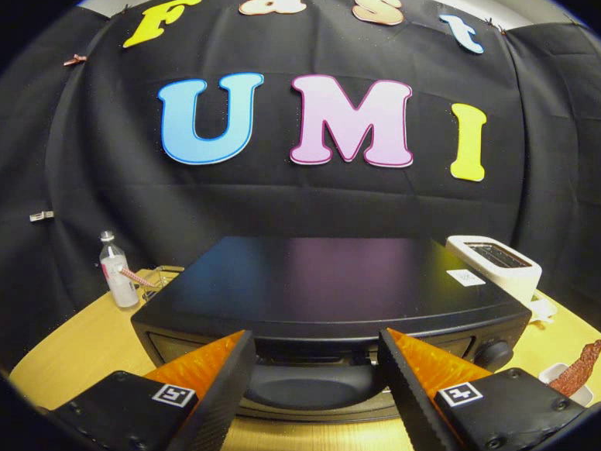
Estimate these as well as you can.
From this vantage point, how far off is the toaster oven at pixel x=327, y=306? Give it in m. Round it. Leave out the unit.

0.17

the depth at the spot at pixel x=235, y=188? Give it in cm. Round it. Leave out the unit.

69

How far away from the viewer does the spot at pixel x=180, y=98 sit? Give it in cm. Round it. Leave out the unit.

61

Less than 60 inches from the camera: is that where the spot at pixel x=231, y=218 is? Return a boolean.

true

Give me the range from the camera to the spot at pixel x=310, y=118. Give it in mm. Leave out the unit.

652

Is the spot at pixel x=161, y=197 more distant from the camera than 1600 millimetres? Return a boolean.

false

